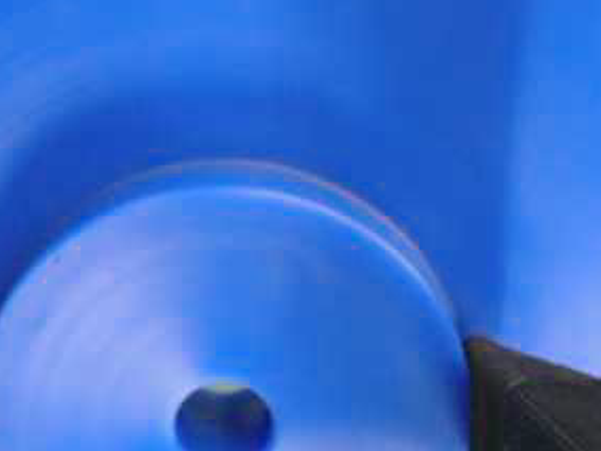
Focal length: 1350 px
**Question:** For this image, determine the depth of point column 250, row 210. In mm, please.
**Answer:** 152 mm.

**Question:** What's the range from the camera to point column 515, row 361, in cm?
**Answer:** 15.0 cm.

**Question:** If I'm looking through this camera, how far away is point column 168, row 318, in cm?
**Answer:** 15.6 cm.

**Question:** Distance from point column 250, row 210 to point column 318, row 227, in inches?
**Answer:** 0.3 in.

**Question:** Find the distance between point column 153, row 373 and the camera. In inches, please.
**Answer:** 6.2 in.

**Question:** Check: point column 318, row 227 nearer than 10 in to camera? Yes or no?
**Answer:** Yes.

